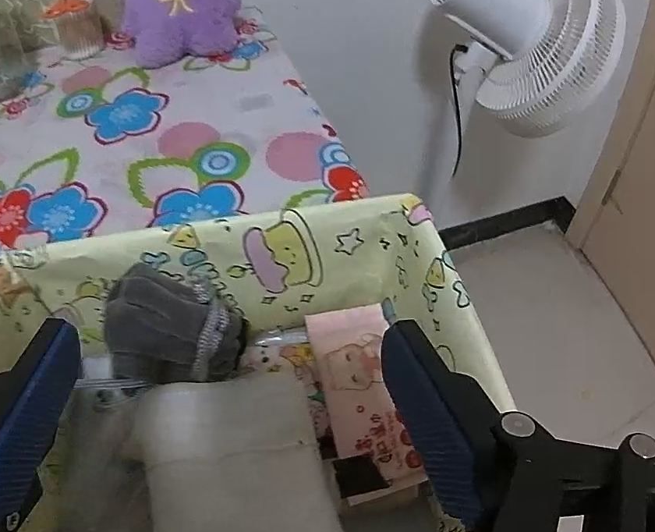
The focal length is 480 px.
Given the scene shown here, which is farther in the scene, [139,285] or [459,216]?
[459,216]

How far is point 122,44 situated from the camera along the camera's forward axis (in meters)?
0.51

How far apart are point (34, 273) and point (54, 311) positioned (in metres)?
0.03

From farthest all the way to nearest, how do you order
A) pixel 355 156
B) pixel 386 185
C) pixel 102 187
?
1. pixel 386 185
2. pixel 355 156
3. pixel 102 187

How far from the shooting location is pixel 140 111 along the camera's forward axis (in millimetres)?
416

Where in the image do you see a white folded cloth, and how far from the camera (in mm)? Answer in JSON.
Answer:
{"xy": [233, 478], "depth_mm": 174}

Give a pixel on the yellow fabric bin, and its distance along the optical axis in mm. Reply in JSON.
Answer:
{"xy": [452, 290], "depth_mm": 182}

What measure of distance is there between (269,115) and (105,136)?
0.501ft

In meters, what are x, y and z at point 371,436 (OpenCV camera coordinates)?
(0.021, 0.075, 0.202)

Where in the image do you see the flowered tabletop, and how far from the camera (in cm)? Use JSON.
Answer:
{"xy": [154, 102], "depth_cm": 42.8}

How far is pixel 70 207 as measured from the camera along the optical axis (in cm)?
33.3

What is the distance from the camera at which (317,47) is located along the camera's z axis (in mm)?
686

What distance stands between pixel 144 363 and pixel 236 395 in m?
0.04

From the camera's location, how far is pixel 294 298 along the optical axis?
233 mm

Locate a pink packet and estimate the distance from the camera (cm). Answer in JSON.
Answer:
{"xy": [362, 400], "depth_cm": 21.1}

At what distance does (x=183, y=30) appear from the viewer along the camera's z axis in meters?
0.45

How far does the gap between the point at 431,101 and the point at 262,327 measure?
0.72 metres

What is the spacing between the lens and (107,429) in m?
0.20

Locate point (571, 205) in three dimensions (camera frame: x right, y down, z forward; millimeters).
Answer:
(720, -148, 1270)

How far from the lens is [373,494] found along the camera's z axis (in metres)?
0.19

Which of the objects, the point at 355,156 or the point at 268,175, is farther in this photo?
the point at 355,156
